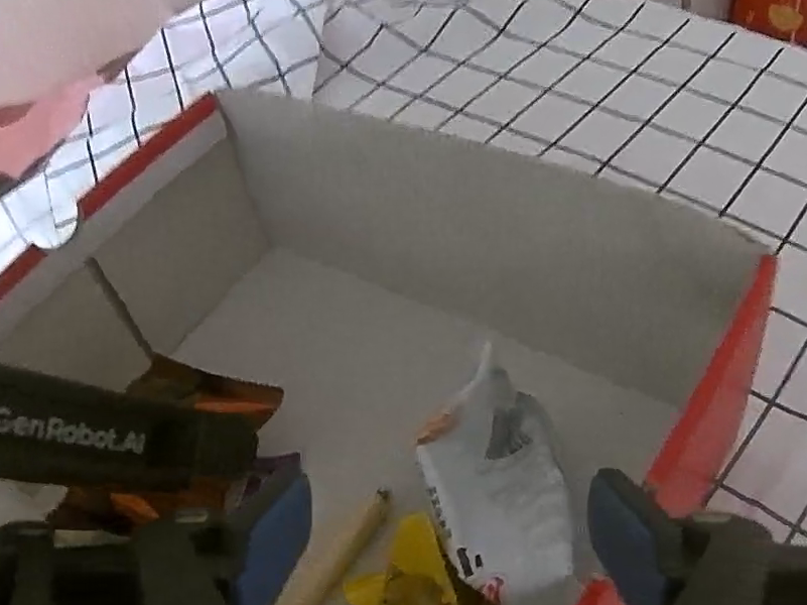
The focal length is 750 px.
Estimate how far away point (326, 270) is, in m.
0.403
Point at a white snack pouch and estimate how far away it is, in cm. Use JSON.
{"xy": [499, 493], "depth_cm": 25.7}
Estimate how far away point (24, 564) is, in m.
0.074
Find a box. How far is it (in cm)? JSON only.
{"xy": [319, 252], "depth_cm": 39.9}
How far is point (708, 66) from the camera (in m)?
0.475
